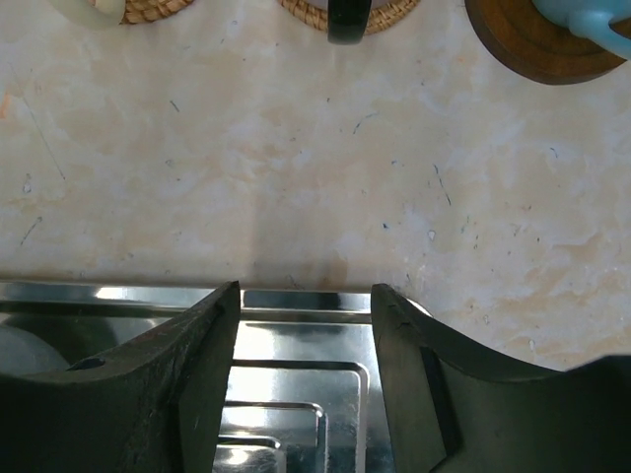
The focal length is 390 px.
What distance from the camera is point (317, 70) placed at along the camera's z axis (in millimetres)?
209

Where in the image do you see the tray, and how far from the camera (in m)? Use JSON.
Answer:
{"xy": [295, 385], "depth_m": 0.211}

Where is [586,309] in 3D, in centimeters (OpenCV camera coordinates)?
(15.2, 3.9, 21.4)

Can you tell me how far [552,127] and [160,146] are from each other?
21.6 centimetres

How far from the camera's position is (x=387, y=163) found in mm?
211

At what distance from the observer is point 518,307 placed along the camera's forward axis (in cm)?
21.3

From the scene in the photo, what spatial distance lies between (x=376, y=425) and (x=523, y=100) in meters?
0.197

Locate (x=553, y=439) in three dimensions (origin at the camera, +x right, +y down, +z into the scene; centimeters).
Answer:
(2.8, 2.4, 4.5)

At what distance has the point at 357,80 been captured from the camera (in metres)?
0.210

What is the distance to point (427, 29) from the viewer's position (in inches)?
8.27

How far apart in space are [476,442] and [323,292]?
14.1 cm

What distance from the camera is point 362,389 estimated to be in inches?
8.32

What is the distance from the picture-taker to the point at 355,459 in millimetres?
212

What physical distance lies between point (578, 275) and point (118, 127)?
266 mm

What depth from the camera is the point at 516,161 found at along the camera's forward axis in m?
0.212
